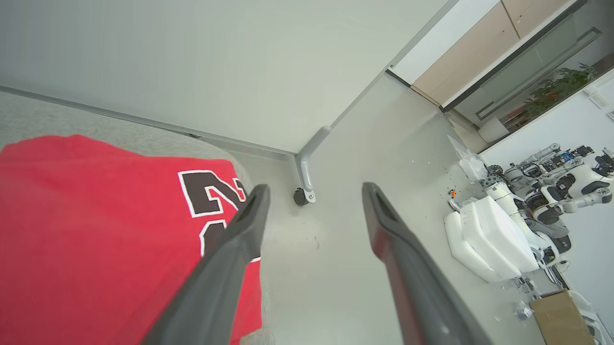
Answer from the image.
camera distance the spot at pixel (480, 269) minus the spot at pixel (148, 136): 104.5 centimetres.
depth of the garment at (96, 230): 15.2 centimetres.
farther one between the spot at pixel (160, 151) and the spot at pixel (499, 264): The spot at pixel (499, 264).
